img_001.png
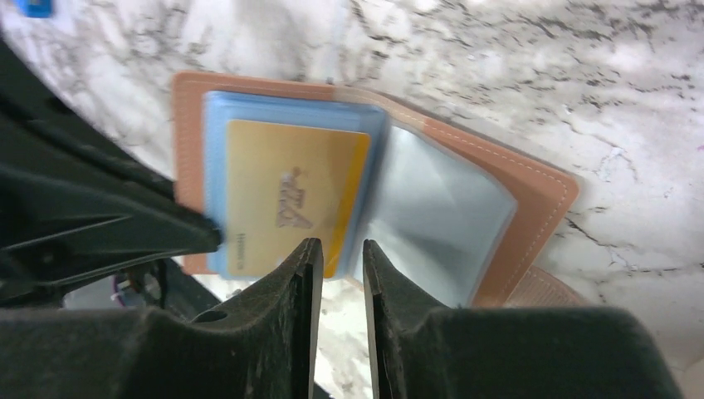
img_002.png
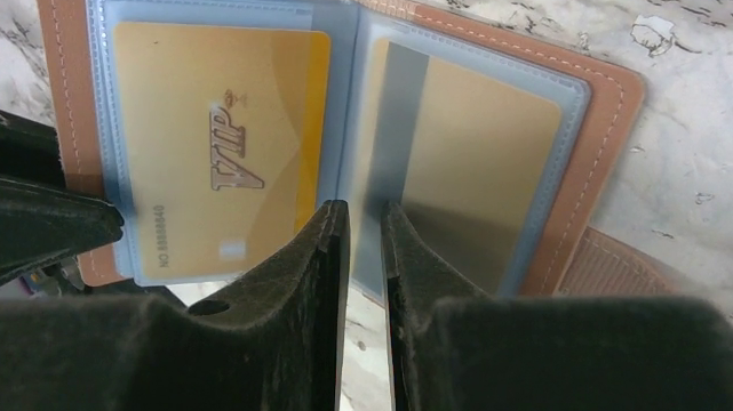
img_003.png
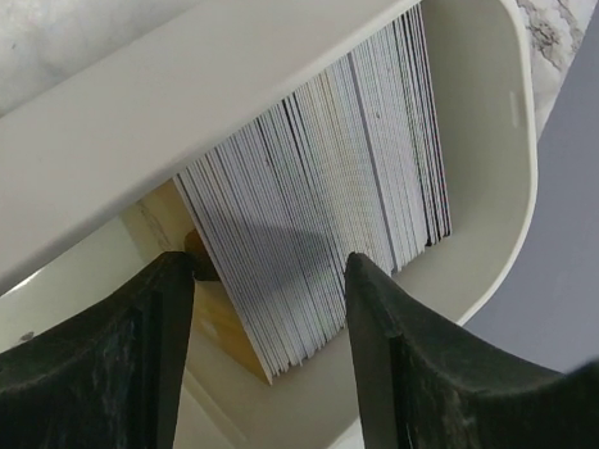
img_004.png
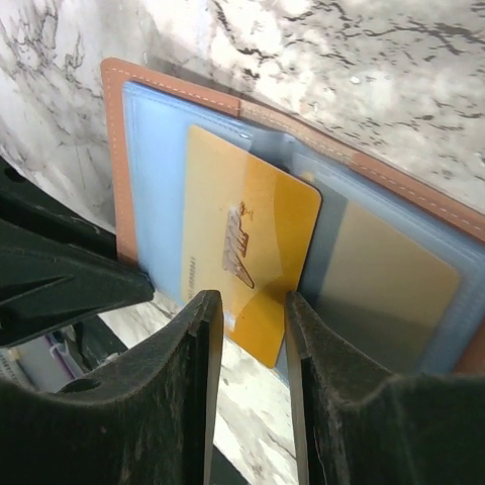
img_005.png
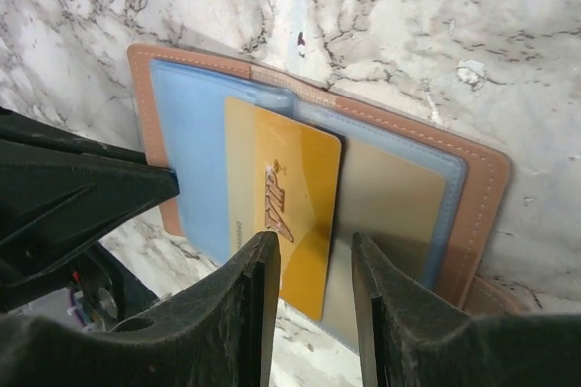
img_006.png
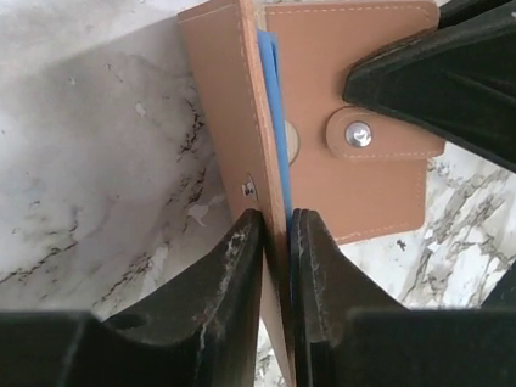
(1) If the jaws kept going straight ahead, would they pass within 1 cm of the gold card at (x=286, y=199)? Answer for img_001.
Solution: no
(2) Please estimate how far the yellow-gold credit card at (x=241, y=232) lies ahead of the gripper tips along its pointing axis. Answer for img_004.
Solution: The yellow-gold credit card at (x=241, y=232) lies ahead of the gripper tips, along the gripper axis, by 2.2 cm.
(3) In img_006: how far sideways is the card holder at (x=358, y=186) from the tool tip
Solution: The left/right displacement of the card holder at (x=358, y=186) relative to the tool tip is 2.8 cm to the right.
